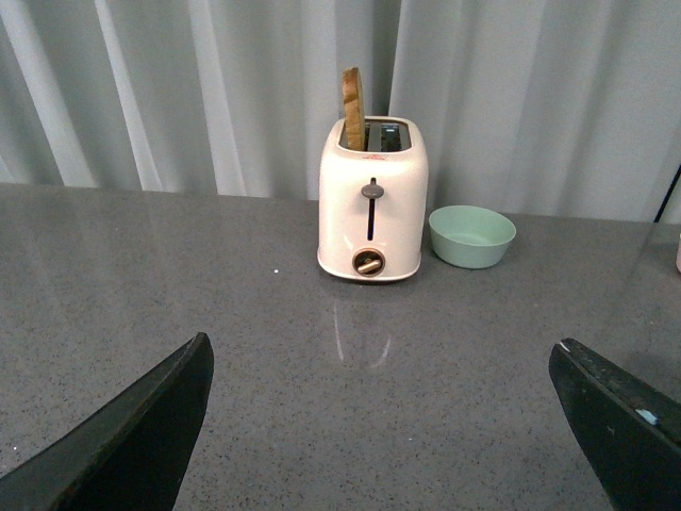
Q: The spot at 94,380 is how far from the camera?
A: 41 cm
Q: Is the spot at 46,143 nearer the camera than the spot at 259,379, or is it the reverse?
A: The spot at 259,379
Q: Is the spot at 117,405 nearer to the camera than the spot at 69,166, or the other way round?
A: The spot at 117,405
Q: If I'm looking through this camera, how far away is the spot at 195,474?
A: 33 cm
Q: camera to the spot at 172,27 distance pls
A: 65 cm
